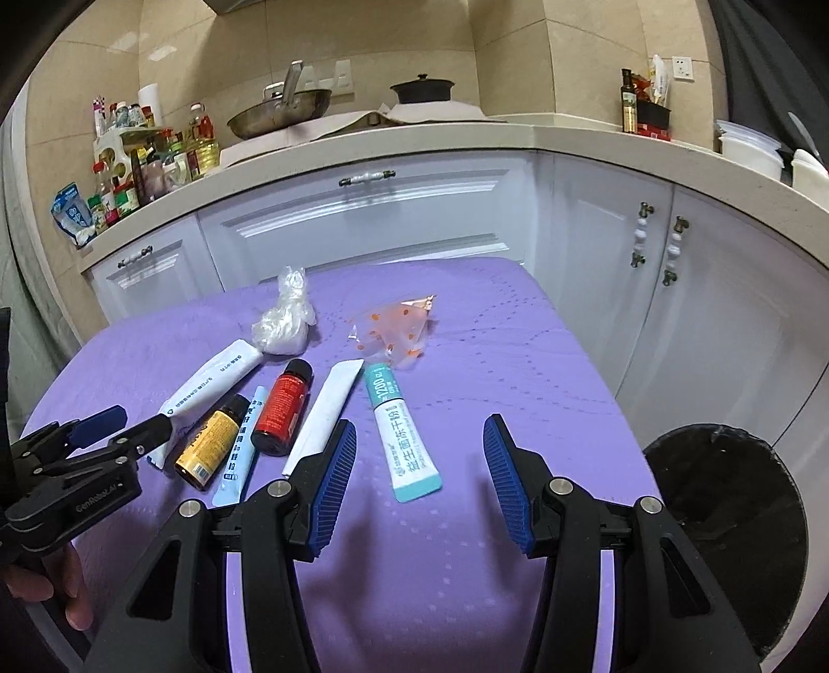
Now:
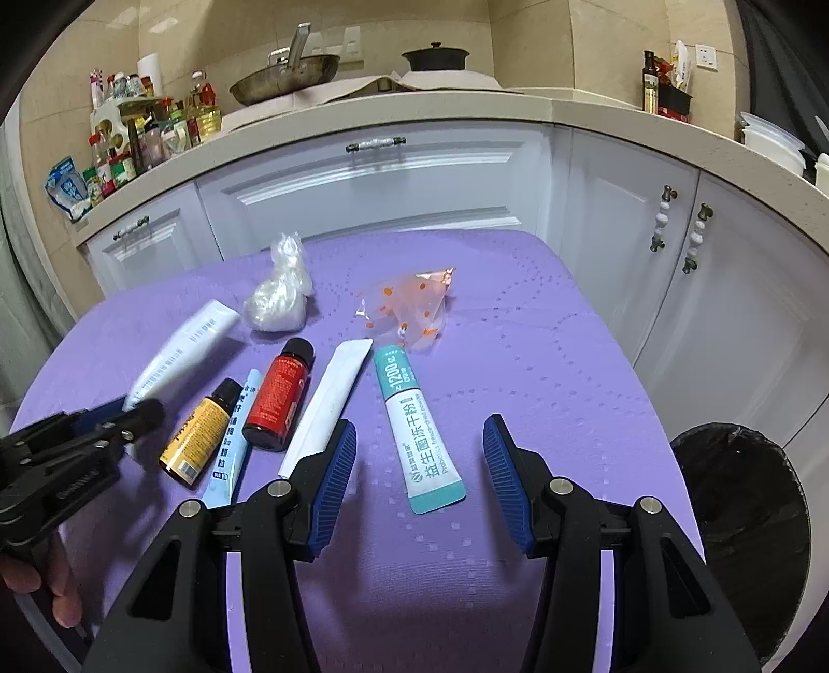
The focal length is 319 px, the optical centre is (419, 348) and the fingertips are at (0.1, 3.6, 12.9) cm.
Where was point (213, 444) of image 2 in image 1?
[224, 450]
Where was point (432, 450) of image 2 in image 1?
[413, 449]
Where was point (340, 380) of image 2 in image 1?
[335, 394]
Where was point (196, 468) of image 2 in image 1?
[209, 471]
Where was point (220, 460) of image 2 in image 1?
[230, 463]
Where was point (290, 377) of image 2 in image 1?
[292, 391]
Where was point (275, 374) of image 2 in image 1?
[279, 389]
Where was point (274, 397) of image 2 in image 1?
[278, 408]
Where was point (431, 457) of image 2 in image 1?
[412, 454]
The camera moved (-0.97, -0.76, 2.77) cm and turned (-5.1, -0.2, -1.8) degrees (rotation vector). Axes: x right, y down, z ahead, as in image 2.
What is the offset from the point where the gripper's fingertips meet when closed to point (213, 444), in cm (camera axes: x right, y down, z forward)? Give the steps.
In image 1: (224, 450)
Lens distortion: large, but it mostly cancels out here
With the camera's turn undone = (224, 450) rotated by (5.1, 0.2, 1.8) degrees = (227, 413)
Parallax in y = 413 - 444 = -31 px
Pixels from centre = 413 - 348 = 65 px
Depth = (focal length × move down - pixels from centre × move ahead) / parallax = (319 × (-0.76) - 65 × 2.77) / (-31) = (-242.44 - 180.05) / (-31) = -422.49 / (-31) = 13.6 cm
Right of the camera ≈ -10.8 cm
Down from the camera ≈ 5.0 cm
From the fingertips = (right, down, depth) - fingertips = (-10.8, 5.0, 13.6) - (0.1, 3.6, 12.9) = (-10.9, 1.4, 0.7) cm
Between the fingers? no
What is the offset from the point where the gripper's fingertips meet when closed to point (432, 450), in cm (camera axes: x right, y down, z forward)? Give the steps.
In image 1: (413, 449)
Lens distortion: small
With the camera's turn undone = (413, 449) rotated by (5.1, 0.2, 1.8) degrees = (412, 418)
Parallax in y = 418 - 450 = -32 px
Pixels from centre = 418 - 348 = 70 px
Depth = (focal length × move down - pixels from centre × move ahead) / parallax = (319 × (-0.76) - 70 × 2.77) / (-32) = (-242.44 - 193.9) / (-32) = -436.34 / (-32) = 13.6 cm
Right of the camera ≈ 0.6 cm
Down from the camera ≈ 4.5 cm
From the fingertips = (right, down, depth) - fingertips = (0.6, 4.5, 13.6) - (0.1, 3.6, 12.9) = (0.5, 0.9, 0.7) cm
Between the fingers? maybe
